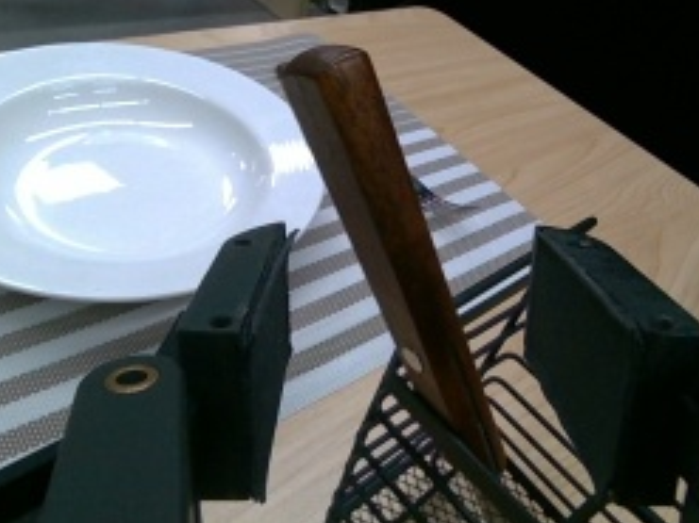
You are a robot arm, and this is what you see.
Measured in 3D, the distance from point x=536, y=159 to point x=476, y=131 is 5.2 cm.
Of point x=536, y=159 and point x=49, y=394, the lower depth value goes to point x=49, y=394.
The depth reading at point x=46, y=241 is 30.0 cm.
